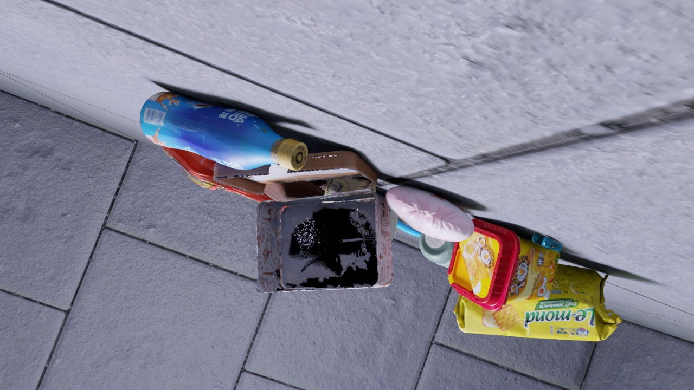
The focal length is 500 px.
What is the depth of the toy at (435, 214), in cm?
66.4
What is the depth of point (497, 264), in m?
0.666
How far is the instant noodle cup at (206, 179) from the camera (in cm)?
80.9
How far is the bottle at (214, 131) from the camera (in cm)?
55.4
